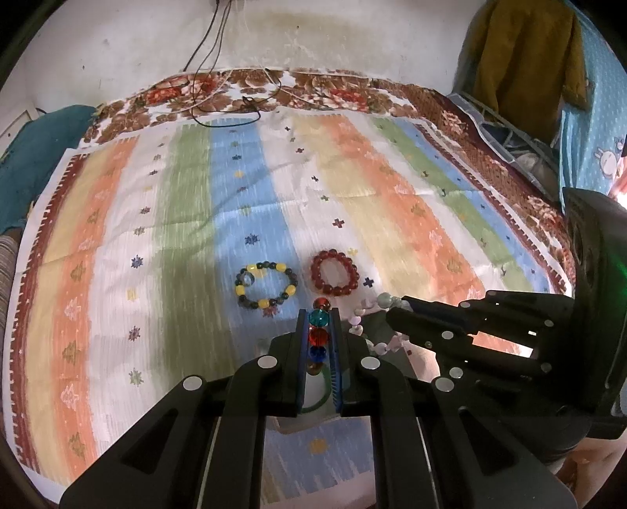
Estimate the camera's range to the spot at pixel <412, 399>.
It's 64 millimetres away.

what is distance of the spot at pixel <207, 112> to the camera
It's about 581 millimetres away.

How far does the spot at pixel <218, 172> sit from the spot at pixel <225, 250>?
It's about 195 millimetres.

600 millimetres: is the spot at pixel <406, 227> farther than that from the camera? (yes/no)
No.

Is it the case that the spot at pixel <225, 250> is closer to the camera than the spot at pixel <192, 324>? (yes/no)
No.

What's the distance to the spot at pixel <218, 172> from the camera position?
About 428 millimetres from the camera.

